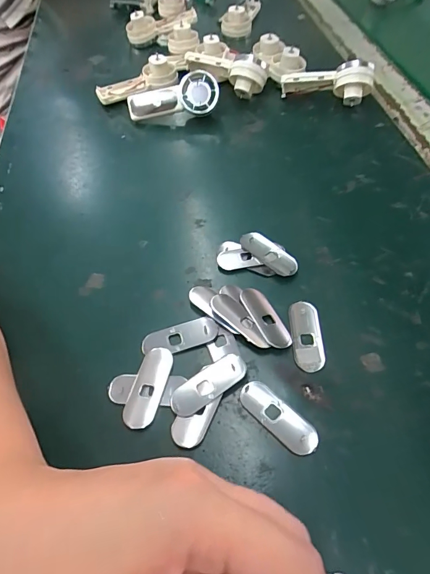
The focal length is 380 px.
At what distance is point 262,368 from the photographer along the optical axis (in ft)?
0.783

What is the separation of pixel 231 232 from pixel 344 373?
137 millimetres

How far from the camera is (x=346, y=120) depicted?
388 millimetres

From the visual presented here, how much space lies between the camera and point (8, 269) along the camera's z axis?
0.976ft

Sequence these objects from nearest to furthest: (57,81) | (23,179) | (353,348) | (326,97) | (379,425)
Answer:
(379,425)
(353,348)
(23,179)
(326,97)
(57,81)

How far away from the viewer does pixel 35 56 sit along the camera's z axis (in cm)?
52.9

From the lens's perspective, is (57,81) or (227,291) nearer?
(227,291)

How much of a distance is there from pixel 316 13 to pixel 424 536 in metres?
0.618

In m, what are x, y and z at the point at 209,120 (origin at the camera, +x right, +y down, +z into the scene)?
(-0.006, -0.177, 0.404)

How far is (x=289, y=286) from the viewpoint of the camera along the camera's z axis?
0.902 ft

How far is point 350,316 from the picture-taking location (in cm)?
25.5

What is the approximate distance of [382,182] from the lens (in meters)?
0.331

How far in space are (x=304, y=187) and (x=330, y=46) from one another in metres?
0.262

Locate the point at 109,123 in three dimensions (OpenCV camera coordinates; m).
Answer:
(-0.114, -0.176, 0.408)

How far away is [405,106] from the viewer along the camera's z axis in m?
0.387

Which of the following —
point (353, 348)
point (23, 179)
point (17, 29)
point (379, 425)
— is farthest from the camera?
point (17, 29)

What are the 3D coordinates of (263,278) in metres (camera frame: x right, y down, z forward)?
(0.036, -0.006, 0.279)

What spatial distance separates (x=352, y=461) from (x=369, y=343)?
0.074m

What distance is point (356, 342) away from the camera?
24.4 cm

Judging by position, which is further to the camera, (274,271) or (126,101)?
(126,101)

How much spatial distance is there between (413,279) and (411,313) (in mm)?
30

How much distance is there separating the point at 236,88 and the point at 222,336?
291 millimetres

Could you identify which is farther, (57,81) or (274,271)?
(57,81)
